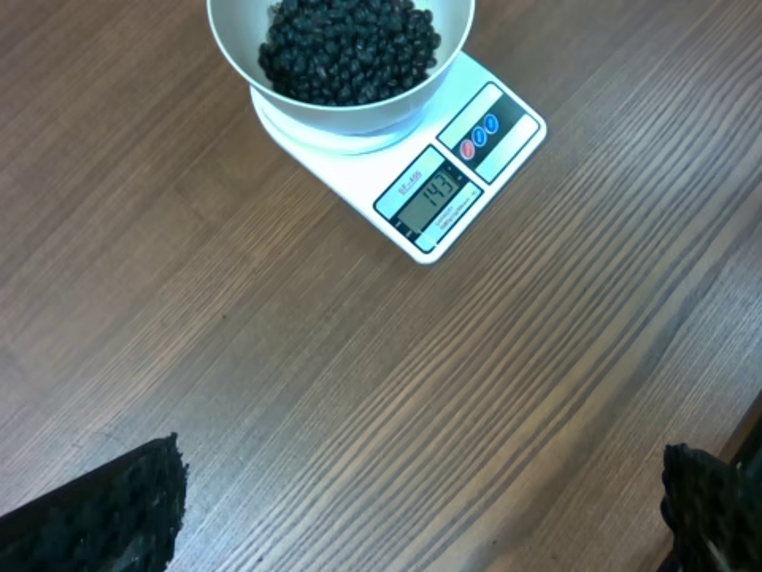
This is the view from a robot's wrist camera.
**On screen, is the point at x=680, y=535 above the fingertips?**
No.

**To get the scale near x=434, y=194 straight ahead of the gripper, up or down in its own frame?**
It's down in the gripper's frame.

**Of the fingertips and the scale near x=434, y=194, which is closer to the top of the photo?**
The scale near x=434, y=194 is closer to the top edge than the fingertips.

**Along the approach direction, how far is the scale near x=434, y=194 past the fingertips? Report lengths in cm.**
About 30.6 cm, forward only.

